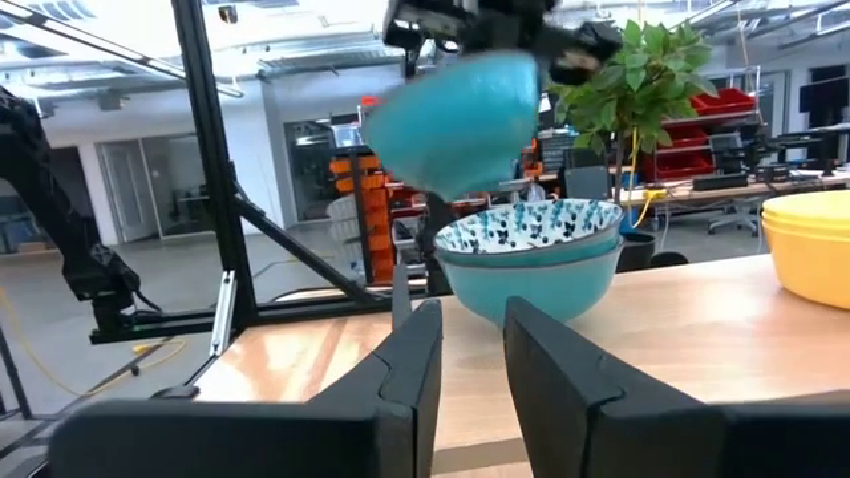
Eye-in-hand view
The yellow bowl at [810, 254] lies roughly 27 centimeters from the fingertips.
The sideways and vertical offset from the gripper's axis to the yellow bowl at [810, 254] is 23 centimeters right and 4 centimeters down.
